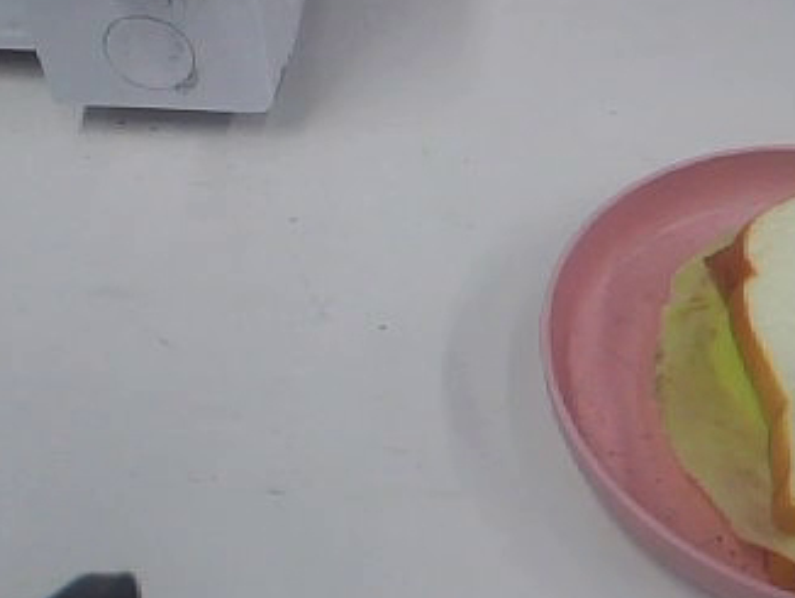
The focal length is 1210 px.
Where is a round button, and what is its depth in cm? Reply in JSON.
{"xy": [149, 50], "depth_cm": 48.9}
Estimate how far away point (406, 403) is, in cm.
43.8
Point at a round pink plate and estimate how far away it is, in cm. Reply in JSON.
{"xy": [623, 257], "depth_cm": 47.0}
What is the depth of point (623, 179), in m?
0.517
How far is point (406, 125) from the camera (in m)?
0.536
